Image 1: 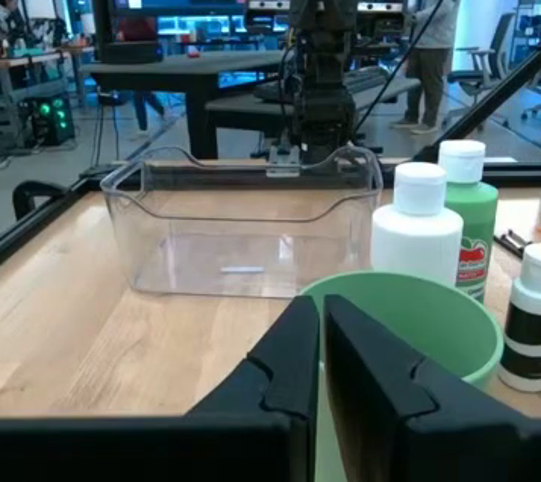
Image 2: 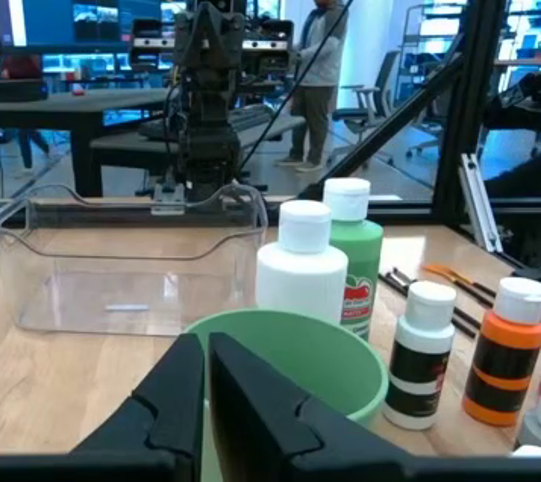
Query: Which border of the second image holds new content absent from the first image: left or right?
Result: right
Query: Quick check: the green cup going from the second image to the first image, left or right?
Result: right
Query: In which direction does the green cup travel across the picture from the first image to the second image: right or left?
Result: left
